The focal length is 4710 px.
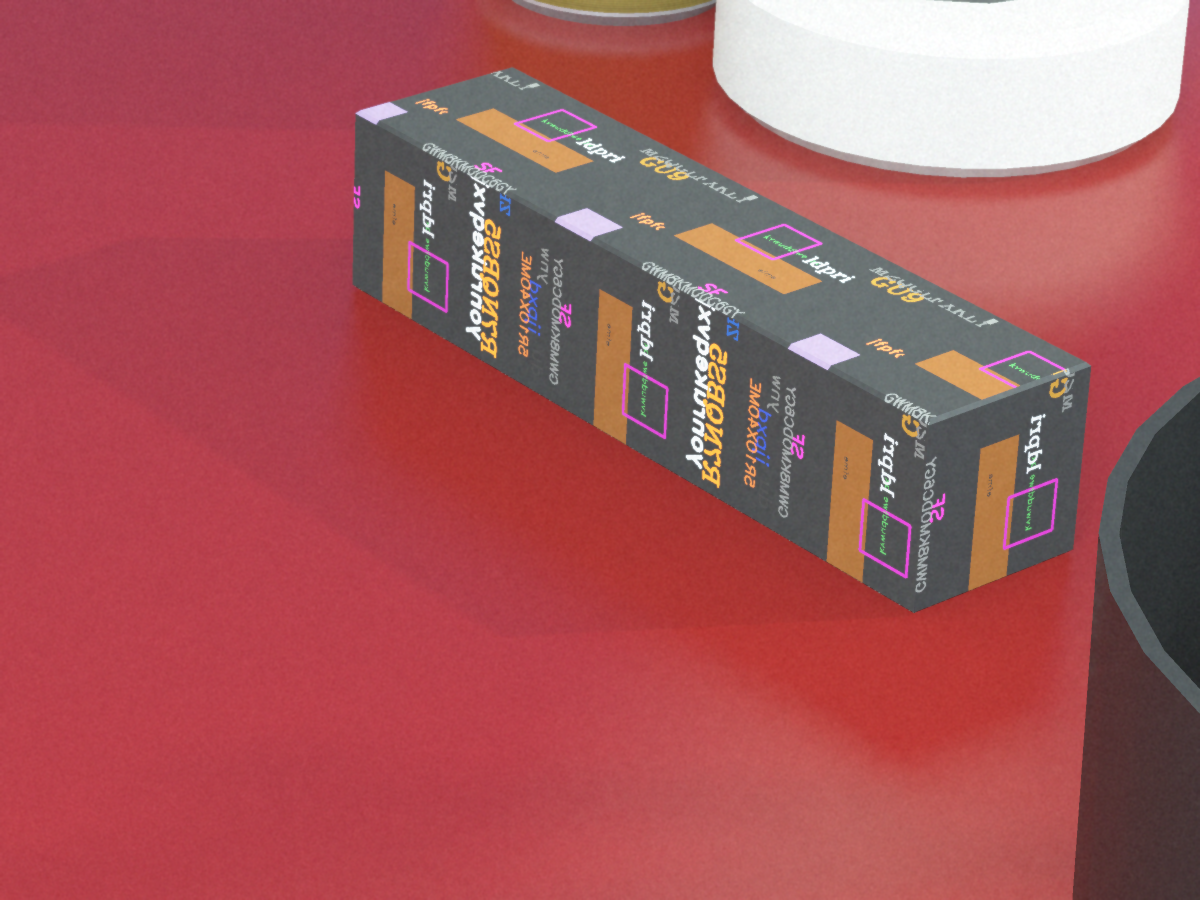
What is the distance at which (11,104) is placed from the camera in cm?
109.2

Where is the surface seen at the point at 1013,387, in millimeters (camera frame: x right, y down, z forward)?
(78, -12, 890)

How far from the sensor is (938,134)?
3.506 feet

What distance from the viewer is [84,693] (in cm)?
85.7

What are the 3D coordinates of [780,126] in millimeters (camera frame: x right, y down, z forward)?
(42, -75, 1087)

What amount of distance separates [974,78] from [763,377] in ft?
0.573

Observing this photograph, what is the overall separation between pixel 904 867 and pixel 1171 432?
12.7 cm

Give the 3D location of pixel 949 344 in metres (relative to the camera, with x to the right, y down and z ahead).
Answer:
(0.067, -0.020, 0.905)

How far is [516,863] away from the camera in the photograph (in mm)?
812

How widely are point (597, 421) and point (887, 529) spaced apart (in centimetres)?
8.6

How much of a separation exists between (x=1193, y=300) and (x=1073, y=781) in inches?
8.16

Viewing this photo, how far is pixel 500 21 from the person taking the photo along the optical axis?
114.9 centimetres

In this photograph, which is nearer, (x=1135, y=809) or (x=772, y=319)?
(x=1135, y=809)

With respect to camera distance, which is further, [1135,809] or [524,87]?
[524,87]

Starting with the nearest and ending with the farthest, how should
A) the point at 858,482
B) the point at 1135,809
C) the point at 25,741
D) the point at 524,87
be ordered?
the point at 1135,809, the point at 25,741, the point at 858,482, the point at 524,87

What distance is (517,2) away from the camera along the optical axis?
3.798 feet

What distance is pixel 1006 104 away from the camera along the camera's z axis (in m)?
1.066

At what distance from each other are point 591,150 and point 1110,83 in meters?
0.153

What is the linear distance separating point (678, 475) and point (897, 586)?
0.064 meters

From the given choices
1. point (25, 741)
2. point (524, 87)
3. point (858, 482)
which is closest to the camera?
point (25, 741)

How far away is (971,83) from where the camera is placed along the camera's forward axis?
106.2 centimetres

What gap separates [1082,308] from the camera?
1.018 metres
